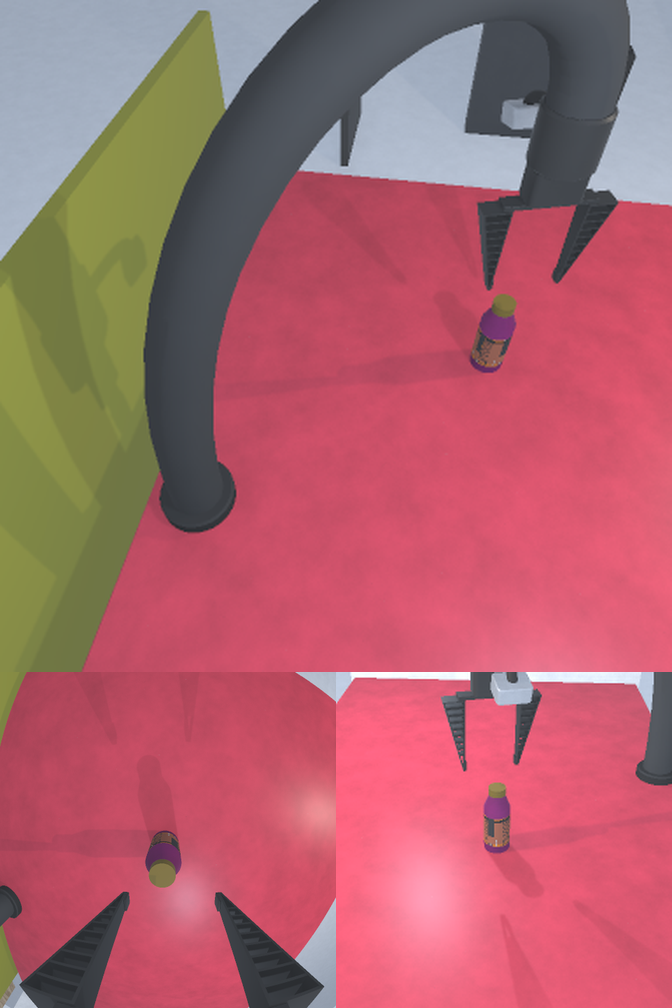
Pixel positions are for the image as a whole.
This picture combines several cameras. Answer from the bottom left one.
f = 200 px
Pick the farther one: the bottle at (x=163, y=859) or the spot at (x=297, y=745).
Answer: the spot at (x=297, y=745)
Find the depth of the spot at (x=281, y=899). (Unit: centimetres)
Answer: 36.5 cm
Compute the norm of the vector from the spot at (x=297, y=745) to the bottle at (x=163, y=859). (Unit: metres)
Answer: 0.323 m
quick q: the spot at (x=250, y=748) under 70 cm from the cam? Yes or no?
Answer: yes
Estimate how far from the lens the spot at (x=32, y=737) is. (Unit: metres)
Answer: 0.281 m
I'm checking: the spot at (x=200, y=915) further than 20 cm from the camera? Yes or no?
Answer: yes
